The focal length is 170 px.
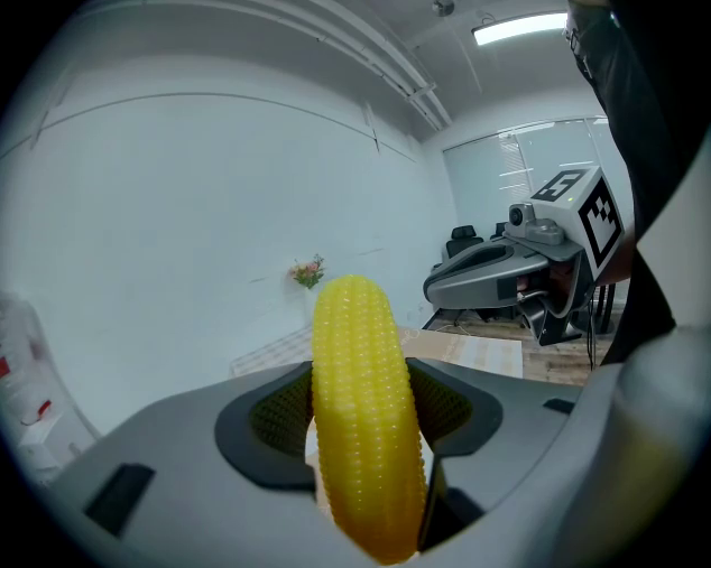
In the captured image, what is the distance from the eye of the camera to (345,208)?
1068mm

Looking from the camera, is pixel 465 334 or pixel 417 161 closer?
pixel 465 334

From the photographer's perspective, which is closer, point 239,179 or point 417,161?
point 239,179

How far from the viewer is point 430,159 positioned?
2.120 metres

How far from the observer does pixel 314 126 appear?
875 millimetres

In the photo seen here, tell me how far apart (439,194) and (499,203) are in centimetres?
87.1

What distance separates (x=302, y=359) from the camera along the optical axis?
57.1 cm

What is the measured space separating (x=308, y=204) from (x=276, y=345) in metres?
0.757

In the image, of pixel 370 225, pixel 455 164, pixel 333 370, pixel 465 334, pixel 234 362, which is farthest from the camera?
pixel 455 164

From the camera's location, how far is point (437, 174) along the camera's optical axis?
83.56 inches

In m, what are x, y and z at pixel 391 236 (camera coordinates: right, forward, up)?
(0.317, 1.423, 0.410)

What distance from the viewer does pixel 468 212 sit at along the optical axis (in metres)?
2.049

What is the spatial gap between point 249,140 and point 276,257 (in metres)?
0.641

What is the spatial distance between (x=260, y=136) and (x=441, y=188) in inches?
95.11

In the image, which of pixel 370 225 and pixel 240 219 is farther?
pixel 370 225

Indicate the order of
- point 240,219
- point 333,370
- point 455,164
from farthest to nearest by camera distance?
point 455,164 > point 240,219 > point 333,370

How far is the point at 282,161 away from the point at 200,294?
77.1 centimetres

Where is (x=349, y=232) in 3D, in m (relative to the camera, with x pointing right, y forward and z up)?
(-0.041, 1.091, 0.342)

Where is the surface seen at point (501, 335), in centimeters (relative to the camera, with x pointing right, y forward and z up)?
(154.4, 142.6, -55.1)

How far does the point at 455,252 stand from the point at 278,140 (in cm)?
234.0

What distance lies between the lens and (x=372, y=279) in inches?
48.78

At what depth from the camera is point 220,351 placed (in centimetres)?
57.8

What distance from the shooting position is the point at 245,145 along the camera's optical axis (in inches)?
23.94
